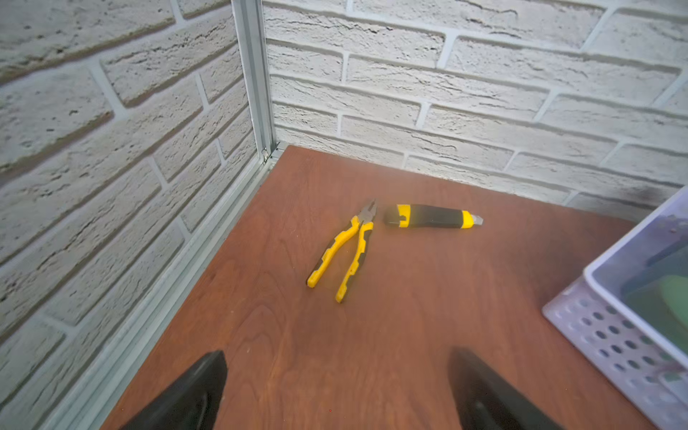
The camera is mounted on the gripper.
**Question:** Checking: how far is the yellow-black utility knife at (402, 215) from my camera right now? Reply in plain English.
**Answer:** The camera is 36.6 cm from the yellow-black utility knife at (402, 215).

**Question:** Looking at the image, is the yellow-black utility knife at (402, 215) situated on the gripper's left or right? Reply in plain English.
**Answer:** Hmm, right.

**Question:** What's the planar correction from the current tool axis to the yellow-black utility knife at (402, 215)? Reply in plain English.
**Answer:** Aligning the claw with the yellow-black utility knife at (402, 215) in the end effector's frame takes 9.6 cm right and 7.2 cm down.

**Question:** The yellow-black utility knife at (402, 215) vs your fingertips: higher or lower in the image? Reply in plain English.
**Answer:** The yellow-black utility knife at (402, 215) is higher in the image.

